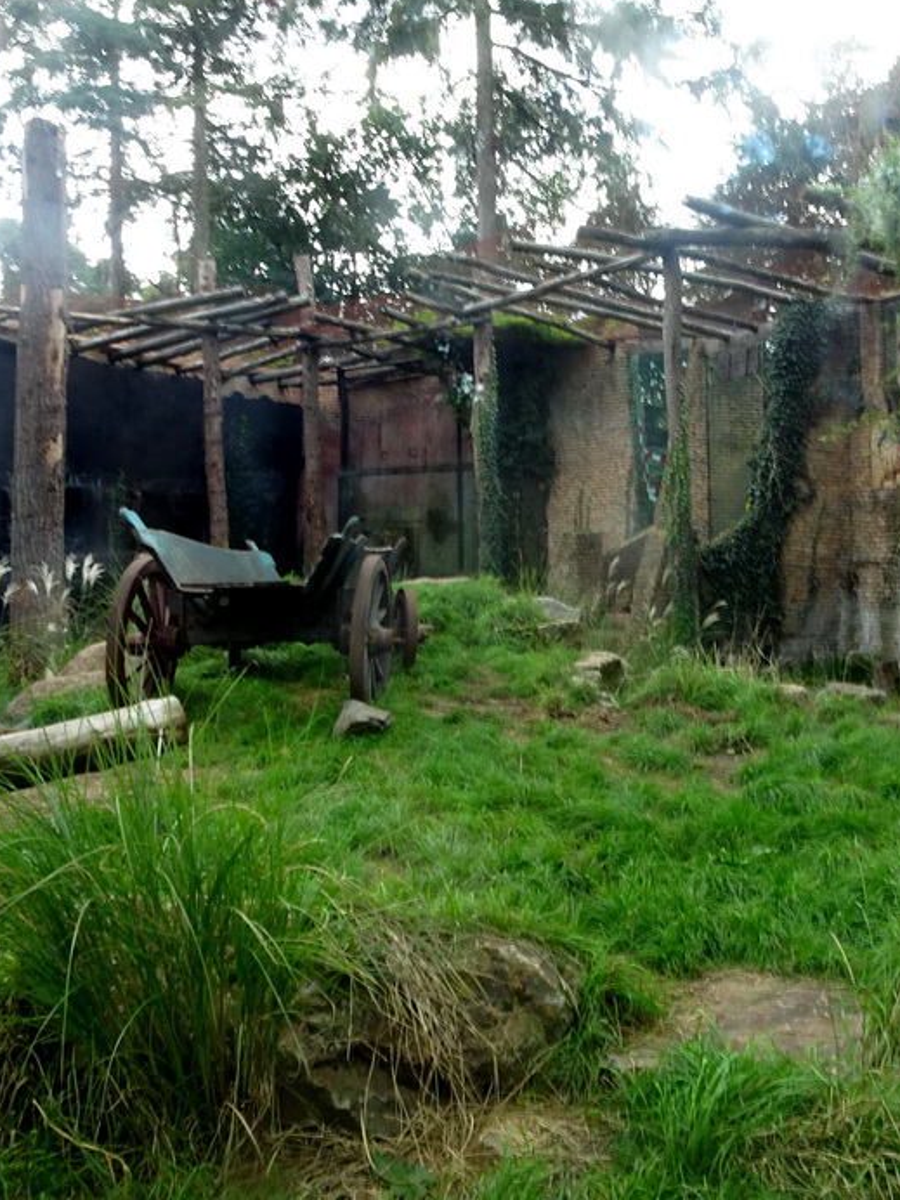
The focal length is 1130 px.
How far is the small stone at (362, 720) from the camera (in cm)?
562.1
